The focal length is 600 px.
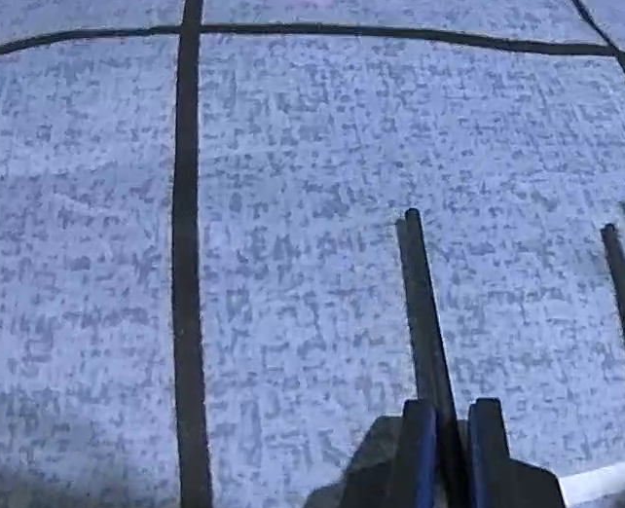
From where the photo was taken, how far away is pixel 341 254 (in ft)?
0.50

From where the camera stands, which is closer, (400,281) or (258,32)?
(400,281)

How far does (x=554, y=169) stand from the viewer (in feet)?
0.58

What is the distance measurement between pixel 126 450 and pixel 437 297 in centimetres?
8.3

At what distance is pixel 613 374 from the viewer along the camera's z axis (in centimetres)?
13.7

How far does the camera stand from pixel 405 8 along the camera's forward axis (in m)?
0.22

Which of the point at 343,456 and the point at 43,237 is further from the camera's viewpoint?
the point at 43,237

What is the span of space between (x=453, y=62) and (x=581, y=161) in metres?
0.06

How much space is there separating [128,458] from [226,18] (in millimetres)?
152

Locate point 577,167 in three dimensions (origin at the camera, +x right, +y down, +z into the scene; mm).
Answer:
(84, -28, 178)

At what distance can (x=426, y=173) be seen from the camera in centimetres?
17.0

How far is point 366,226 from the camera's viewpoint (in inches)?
6.19

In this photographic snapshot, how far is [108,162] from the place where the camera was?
16.1 centimetres

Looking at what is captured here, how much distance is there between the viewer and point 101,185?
0.16 m

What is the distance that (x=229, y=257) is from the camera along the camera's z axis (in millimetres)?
148

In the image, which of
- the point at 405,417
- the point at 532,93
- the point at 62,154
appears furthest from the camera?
the point at 532,93

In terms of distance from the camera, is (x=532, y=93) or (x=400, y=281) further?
(x=532, y=93)

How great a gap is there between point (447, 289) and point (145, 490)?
0.285 feet

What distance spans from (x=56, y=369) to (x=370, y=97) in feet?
0.40

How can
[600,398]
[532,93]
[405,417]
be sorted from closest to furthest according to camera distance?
[405,417] → [600,398] → [532,93]

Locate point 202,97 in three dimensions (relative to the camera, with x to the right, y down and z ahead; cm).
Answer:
(-3.5, -4.7, 17.8)

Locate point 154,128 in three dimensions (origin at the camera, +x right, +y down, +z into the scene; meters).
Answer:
(-0.047, -0.036, 0.170)

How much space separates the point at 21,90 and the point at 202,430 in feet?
0.41
